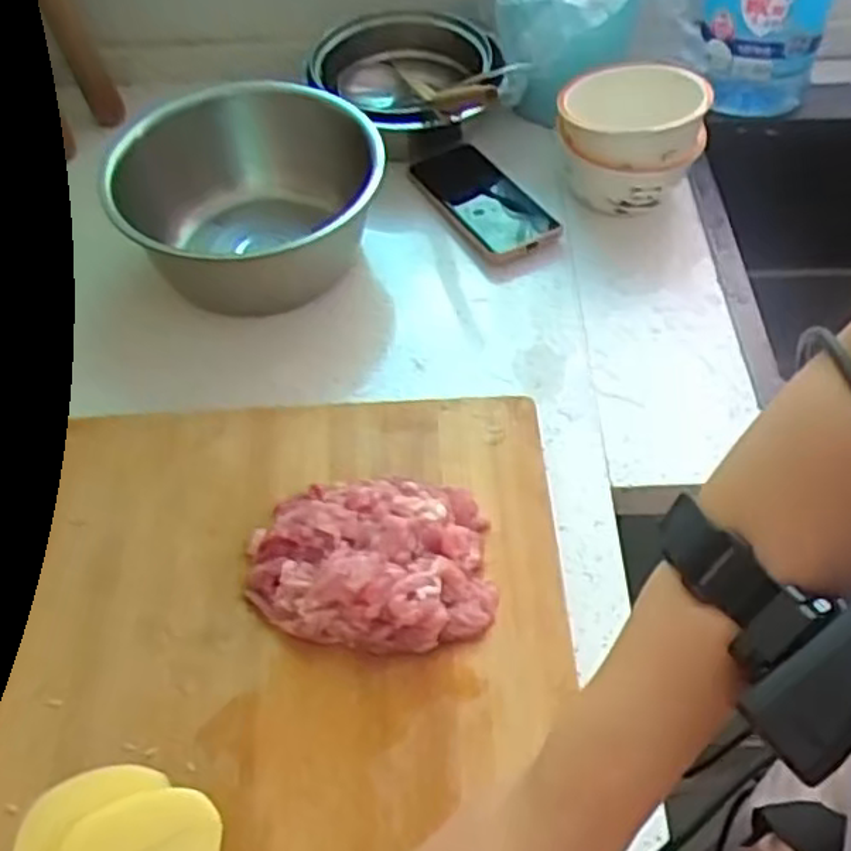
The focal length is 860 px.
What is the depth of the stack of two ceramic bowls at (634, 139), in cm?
76.9
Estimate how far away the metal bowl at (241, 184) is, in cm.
72.9
